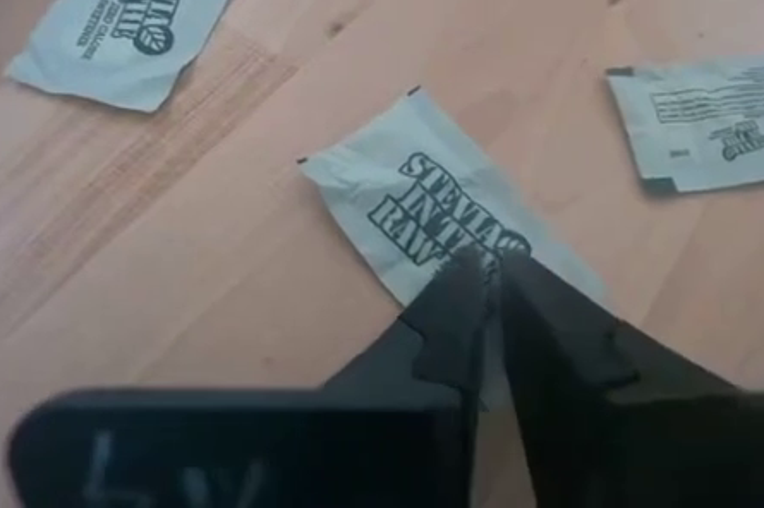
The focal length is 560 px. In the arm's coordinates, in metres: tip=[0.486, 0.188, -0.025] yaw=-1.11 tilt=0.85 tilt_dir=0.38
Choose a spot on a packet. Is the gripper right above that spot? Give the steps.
Packet: at (418, 208)
Spot straight below the gripper: (489, 292)
Offset right in the picture: about -0.016 m
Offset up in the picture: about 0.006 m
Picture right, in the arm's axes = (cos(yaw), sin(yaw)) = (cos(-1.11), sin(-1.11)) = (0.445, -0.896)
Picture up, in the arm's axes = (-sin(yaw), cos(yaw)) = (0.896, 0.445)
Move = offset right * picture right + offset up * picture up = -0.016 * (0.445, -0.896) + 0.006 * (0.896, 0.445) = (-0.002, 0.017) m
Target = tip + move = (0.486, 0.188) + (-0.002, 0.017) = (0.484, 0.205) m
Length of the move = sqrt((-0.002)^2 + 0.017^2) = 0.017 m
Lined up (within 0.02 m)? 0.017 < 0.02, so yes
